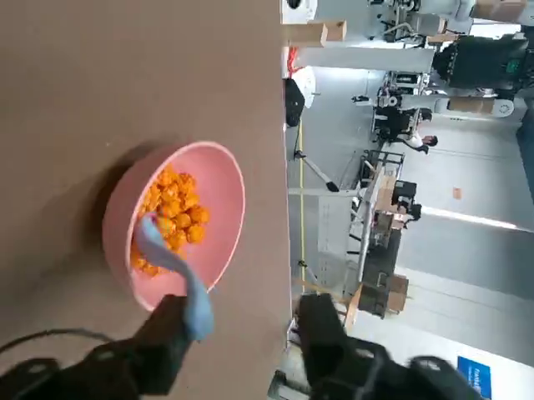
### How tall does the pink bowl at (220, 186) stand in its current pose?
Its top is 5.7 cm up.

